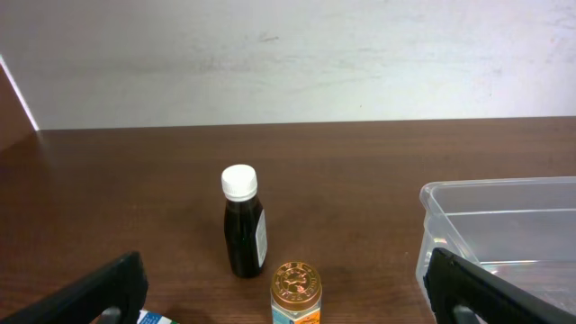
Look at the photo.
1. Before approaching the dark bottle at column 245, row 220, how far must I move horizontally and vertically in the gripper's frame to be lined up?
3.8 centimetres left / 8.7 centimetres down
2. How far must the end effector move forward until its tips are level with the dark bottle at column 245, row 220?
13.8 centimetres
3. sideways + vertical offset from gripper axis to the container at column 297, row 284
0.8 centimetres right / 11.2 centimetres down
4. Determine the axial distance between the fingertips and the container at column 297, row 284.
9.0 centimetres
